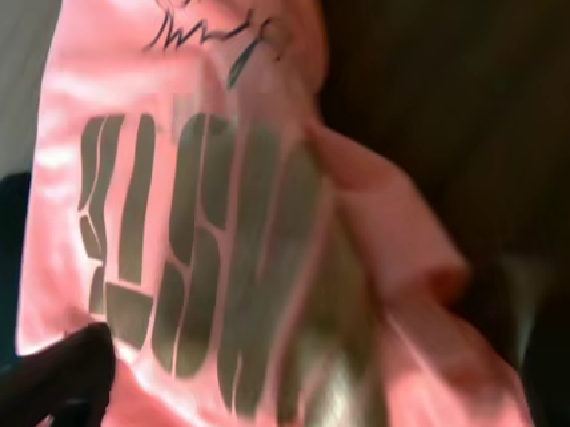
How far apart are the fingertips and the pink garment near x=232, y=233? Give it in cm. Just the number. 3.4
